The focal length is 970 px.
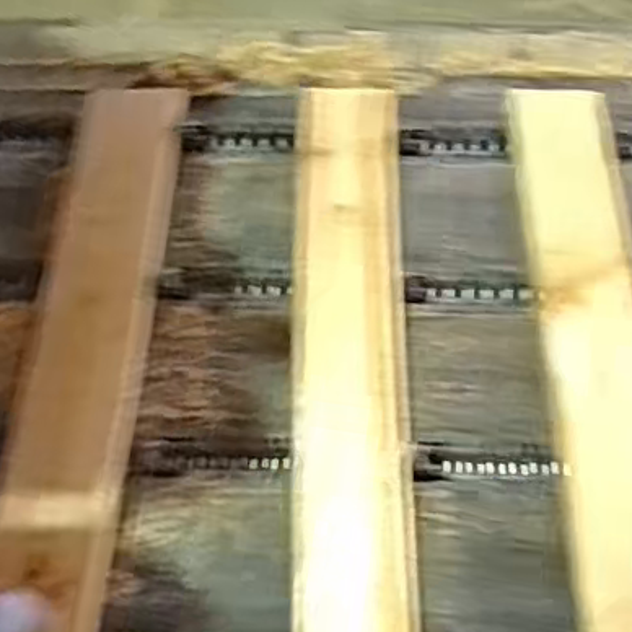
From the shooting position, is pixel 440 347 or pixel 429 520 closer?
pixel 429 520

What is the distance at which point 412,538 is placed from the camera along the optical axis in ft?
1.821

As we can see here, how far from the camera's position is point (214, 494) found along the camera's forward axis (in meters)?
0.576

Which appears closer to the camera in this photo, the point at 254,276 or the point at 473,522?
the point at 473,522

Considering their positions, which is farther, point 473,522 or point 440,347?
point 440,347

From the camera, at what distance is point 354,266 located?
2.137ft

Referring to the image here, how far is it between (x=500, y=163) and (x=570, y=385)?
8.20 inches

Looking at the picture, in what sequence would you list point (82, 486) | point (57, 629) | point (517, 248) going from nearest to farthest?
point (57, 629)
point (82, 486)
point (517, 248)

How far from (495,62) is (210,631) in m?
0.492

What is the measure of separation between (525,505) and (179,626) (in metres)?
0.209

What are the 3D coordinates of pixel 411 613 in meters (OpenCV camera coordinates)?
(0.051, 0.159, 0.533)

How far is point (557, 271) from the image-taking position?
0.662 m

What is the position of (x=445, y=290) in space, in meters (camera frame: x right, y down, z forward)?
(0.088, -0.018, 0.668)

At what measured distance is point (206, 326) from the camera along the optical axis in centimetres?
63.5

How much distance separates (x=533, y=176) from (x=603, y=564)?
286mm

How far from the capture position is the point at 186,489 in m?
0.573

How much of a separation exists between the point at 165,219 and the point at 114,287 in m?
0.070

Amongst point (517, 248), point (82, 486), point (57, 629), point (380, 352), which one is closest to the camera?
point (57, 629)

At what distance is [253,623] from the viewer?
537 millimetres

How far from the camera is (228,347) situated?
631mm

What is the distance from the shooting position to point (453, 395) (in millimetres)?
614

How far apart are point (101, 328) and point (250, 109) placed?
23.4 cm

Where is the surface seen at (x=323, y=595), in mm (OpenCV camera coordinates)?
(4, 150, 531)
